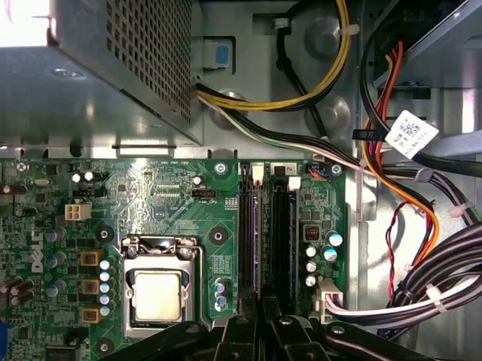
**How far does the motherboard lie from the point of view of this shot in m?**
Approximately 0.190 meters.

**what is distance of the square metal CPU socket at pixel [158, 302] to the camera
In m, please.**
Approximately 0.187 meters.

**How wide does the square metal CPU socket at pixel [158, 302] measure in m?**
Approximately 0.030 meters.

